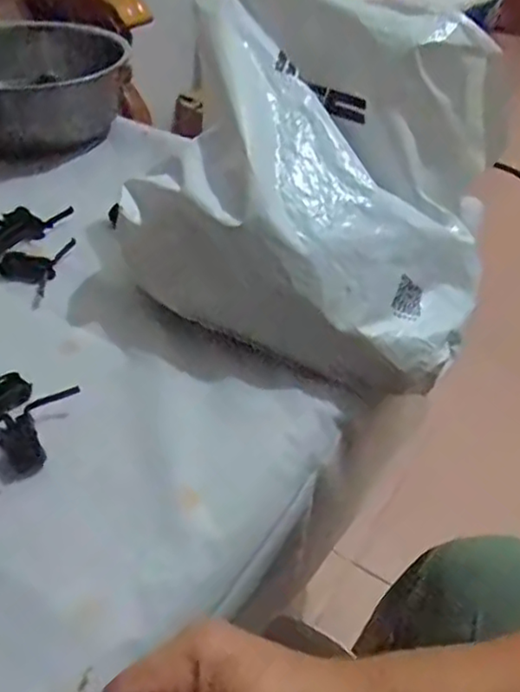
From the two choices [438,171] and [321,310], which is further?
[438,171]

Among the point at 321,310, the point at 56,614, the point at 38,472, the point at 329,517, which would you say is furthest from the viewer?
the point at 329,517

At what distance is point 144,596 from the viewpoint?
34.0 cm

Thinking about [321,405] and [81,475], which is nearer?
[81,475]

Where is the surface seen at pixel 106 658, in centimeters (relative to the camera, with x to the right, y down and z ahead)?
(-7.7, 15.6, 31.2)

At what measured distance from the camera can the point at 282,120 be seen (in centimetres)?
47.8

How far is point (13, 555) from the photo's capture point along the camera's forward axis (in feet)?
1.151

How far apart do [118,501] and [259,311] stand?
0.164 meters

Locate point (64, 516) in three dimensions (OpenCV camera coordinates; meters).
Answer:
(-0.116, 0.102, 0.373)

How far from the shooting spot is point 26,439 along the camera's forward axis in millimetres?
406

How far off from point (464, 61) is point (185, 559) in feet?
1.403

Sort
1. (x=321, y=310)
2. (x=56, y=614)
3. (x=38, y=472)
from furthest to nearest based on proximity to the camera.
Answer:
(x=321, y=310) > (x=38, y=472) > (x=56, y=614)

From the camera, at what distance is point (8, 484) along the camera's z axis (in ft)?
1.264

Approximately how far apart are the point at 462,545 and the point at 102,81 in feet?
2.128

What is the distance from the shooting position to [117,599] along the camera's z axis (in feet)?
1.110

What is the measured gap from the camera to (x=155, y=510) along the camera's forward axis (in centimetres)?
38.3

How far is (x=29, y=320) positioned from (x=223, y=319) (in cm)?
16.0

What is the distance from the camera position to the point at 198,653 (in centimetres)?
24.9

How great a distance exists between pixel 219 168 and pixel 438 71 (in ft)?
0.626

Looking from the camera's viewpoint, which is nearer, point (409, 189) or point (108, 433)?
point (108, 433)

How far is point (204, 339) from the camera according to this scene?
476mm

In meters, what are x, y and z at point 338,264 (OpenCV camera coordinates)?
(0.055, -0.057, 0.442)

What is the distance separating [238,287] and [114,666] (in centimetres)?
25.5
